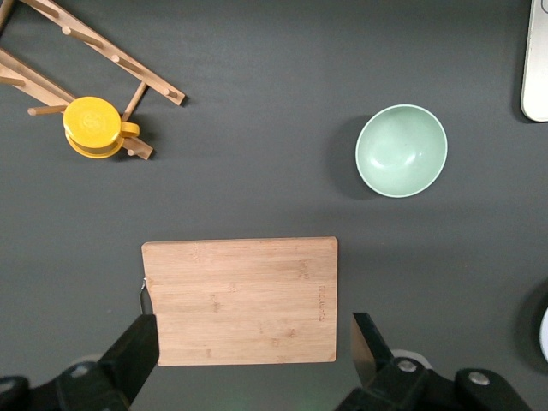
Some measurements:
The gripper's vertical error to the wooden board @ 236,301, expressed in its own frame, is 14 centimetres down.
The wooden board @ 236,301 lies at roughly 58 centimetres from the camera.
